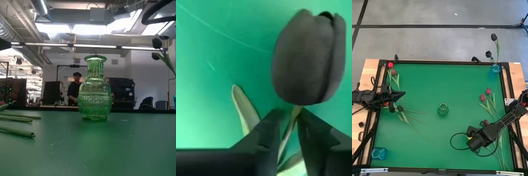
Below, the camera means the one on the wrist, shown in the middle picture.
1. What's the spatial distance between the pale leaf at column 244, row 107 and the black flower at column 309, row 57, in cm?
Somewhere around 4.6 centimetres.
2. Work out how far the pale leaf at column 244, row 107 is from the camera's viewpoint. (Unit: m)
About 0.093 metres from the camera.
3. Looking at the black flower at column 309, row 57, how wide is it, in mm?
About 36 millimetres across.
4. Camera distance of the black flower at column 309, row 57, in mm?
It's about 73 millimetres away.
